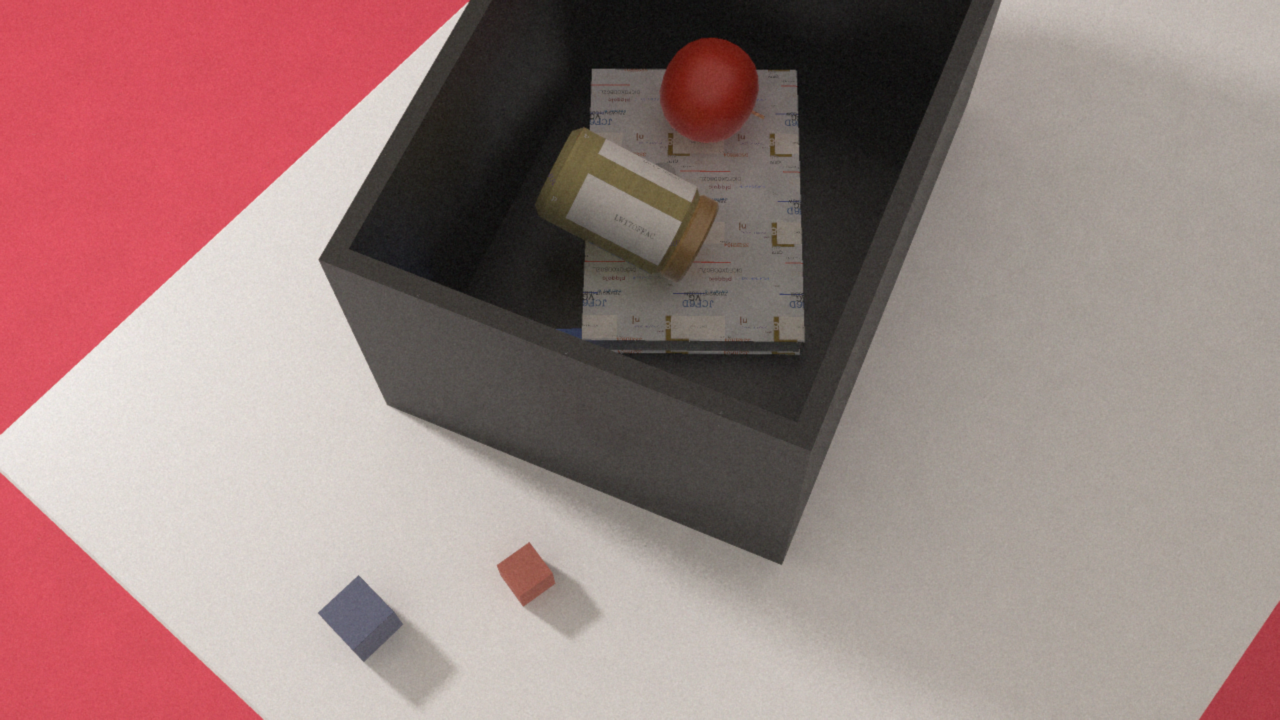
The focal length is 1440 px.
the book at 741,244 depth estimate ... 1.043 meters.
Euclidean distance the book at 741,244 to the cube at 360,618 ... 0.374 meters.
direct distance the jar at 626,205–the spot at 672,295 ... 0.087 meters.
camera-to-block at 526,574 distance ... 0.947 meters.
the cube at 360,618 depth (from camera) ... 0.928 meters.
